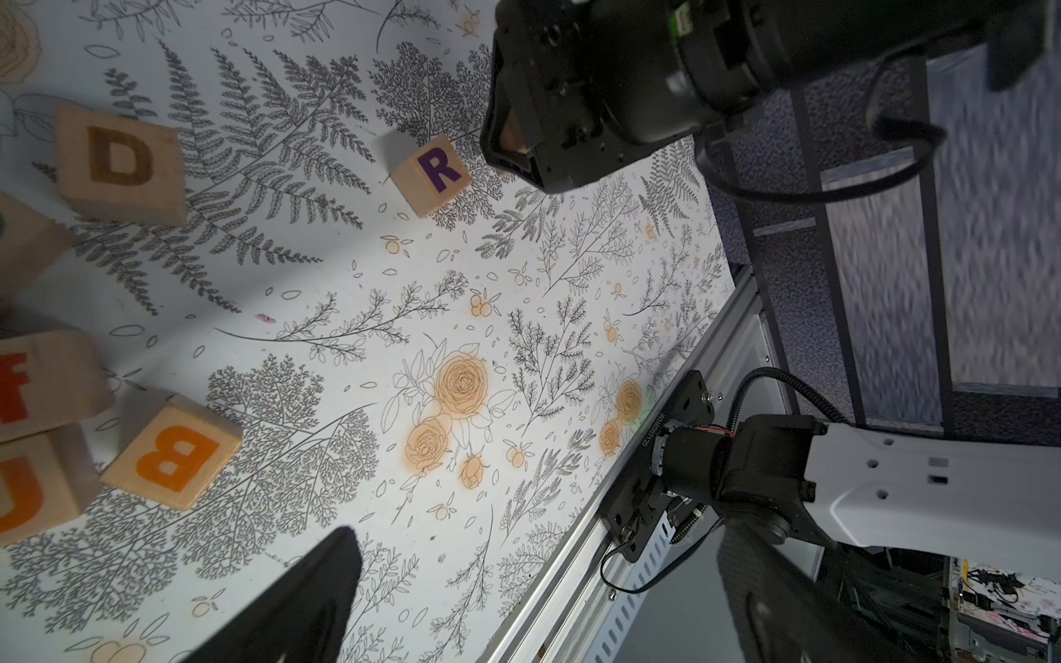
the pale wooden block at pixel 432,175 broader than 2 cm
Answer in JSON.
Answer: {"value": true}
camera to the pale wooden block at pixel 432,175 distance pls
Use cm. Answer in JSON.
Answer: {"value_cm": 20.9}
